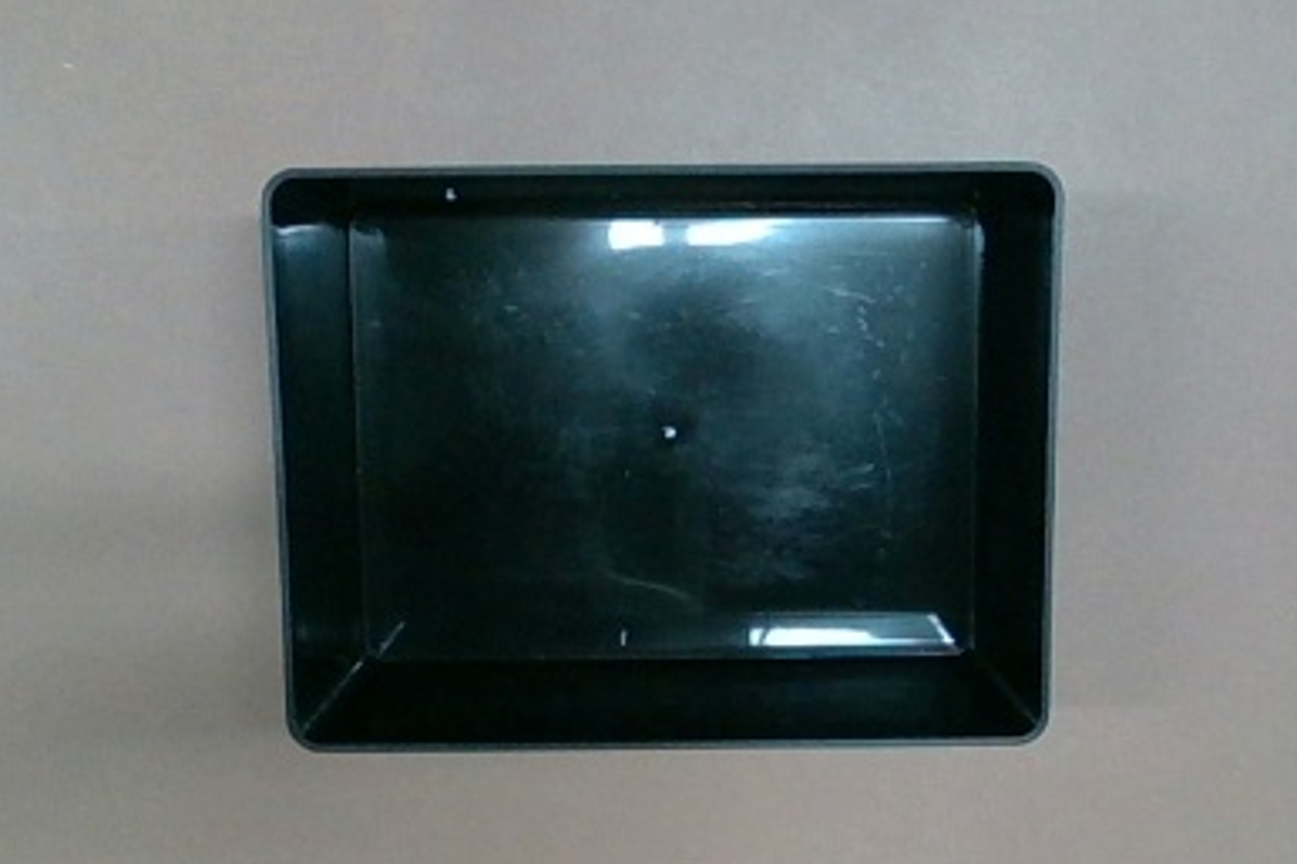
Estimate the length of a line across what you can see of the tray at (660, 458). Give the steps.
Actual span ≈ 33.5 cm
Edge pixels: (276, 459), (1049, 450)
Span in pixels = sqrt((1049 - 276)^2 + (459 - 450)^2) = 773 px
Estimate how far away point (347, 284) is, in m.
0.619
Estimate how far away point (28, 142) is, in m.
0.620
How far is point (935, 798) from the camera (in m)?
0.658
